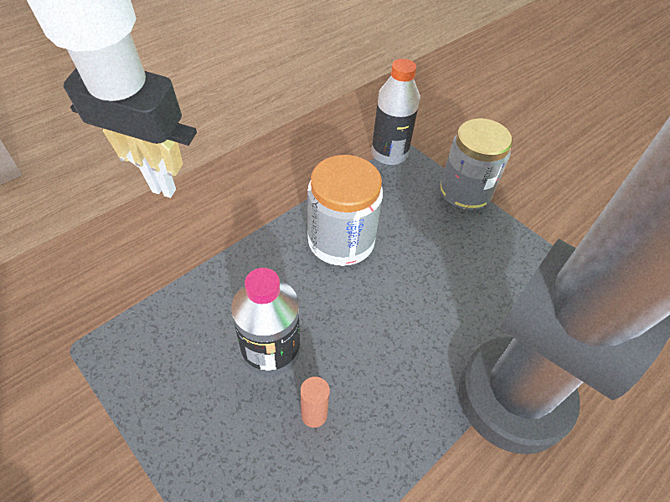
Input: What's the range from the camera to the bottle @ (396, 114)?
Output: 66.0 cm
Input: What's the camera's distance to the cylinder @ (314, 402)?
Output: 45.1 cm
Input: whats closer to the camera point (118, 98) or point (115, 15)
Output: Point (115, 15)
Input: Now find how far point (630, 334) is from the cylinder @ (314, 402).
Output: 25.6 cm
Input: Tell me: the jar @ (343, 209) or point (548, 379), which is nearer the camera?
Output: Point (548, 379)
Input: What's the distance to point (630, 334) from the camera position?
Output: 32.1 cm
